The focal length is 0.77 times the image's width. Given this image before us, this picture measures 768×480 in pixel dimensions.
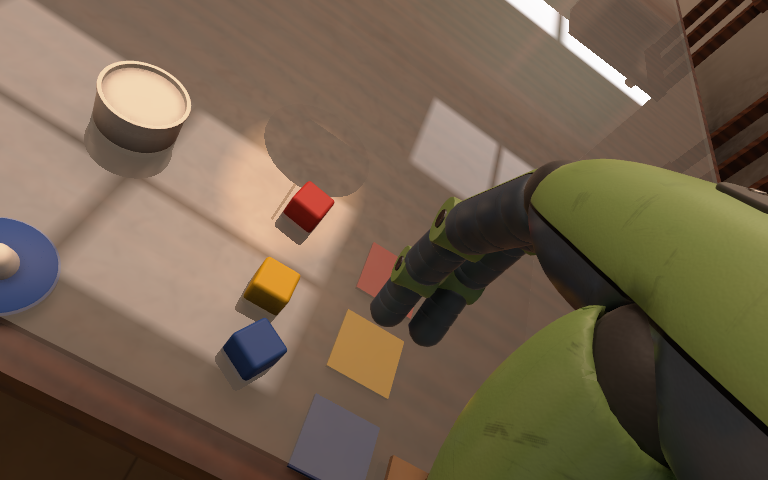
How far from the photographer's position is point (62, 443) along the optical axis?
3.943ft

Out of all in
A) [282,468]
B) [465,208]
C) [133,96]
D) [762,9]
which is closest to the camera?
[465,208]

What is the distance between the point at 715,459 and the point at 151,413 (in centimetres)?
61.8

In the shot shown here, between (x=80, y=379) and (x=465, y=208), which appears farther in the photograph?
(x=80, y=379)

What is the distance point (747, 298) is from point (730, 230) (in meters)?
0.014

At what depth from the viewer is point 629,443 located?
0.073 meters

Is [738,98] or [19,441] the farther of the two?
[738,98]

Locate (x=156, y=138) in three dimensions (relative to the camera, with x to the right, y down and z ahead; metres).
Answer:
(-0.279, -0.125, 0.730)

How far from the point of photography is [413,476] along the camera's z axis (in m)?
0.675

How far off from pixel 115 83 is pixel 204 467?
462 mm

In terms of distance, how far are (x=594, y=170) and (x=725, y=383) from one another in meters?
0.055

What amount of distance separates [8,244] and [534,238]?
25.05 inches

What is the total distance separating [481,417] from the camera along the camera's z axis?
0.086 metres

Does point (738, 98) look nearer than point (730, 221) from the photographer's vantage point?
No

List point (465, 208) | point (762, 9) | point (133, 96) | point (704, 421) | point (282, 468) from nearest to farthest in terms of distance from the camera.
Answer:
point (704, 421)
point (465, 208)
point (282, 468)
point (133, 96)
point (762, 9)

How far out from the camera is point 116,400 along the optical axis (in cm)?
58.7

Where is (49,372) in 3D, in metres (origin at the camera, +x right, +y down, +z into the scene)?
(-0.320, 0.127, 0.570)

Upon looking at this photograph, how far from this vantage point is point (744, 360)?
0.060 meters

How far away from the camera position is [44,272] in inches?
23.78

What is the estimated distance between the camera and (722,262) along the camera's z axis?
70 millimetres

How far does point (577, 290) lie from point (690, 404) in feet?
0.108

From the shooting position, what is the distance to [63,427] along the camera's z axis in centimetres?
121.8

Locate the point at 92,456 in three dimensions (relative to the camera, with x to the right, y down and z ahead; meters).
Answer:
(-0.596, 0.443, 1.216)
